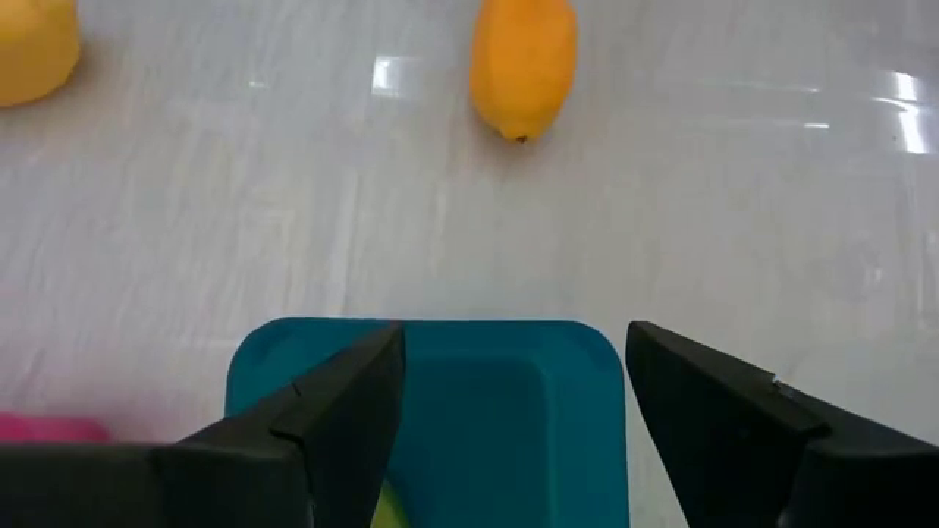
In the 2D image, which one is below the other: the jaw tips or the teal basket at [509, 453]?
the teal basket at [509, 453]
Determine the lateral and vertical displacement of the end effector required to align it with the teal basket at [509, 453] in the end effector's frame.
right by 0.6 centimetres / down by 9.4 centimetres
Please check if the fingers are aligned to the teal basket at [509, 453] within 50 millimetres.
nope
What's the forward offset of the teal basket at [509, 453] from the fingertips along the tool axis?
about 7.3 centimetres
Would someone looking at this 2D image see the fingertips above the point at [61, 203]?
nope
